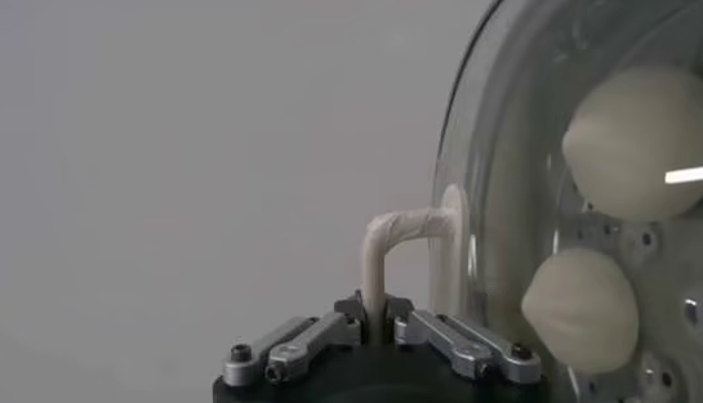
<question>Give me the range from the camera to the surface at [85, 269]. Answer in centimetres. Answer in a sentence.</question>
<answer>From where the picture was taken, the surface at [85, 269] is about 49.7 cm away.</answer>
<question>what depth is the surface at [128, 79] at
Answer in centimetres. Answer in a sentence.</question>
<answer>The distance between the lens and the surface at [128, 79] is 51.8 cm.</answer>
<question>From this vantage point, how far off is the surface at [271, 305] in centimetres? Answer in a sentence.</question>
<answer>From the lens, the surface at [271, 305] is about 50.3 cm away.</answer>
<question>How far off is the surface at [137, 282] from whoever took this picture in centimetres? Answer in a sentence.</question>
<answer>The range from the camera to the surface at [137, 282] is 50.0 cm.</answer>
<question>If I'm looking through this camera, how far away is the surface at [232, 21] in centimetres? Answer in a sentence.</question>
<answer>The z-distance from the camera to the surface at [232, 21] is 53.3 cm.</answer>
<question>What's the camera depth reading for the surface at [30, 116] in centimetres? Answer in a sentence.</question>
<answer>The estimated depth of the surface at [30, 116] from the camera is 50.9 cm.</answer>
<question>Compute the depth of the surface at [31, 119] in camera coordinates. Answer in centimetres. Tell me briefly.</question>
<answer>The depth at the surface at [31, 119] is 50.8 cm.</answer>
